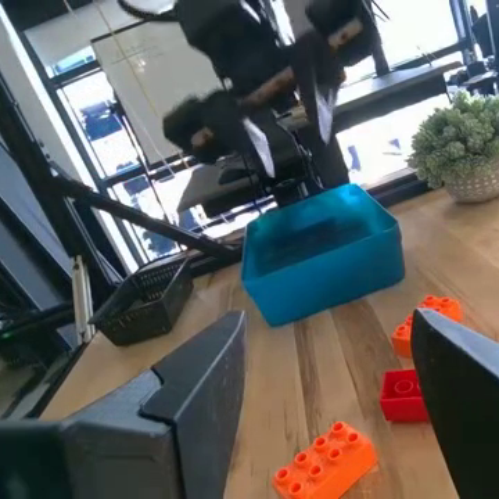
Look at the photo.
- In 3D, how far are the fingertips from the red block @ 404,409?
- 23.3 centimeters
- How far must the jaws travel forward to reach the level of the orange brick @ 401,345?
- 23.9 centimeters
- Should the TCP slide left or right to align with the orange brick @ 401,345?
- right
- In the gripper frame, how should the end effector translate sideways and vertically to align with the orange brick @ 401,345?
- 8.3 centimeters to the right, then 15.7 centimeters down
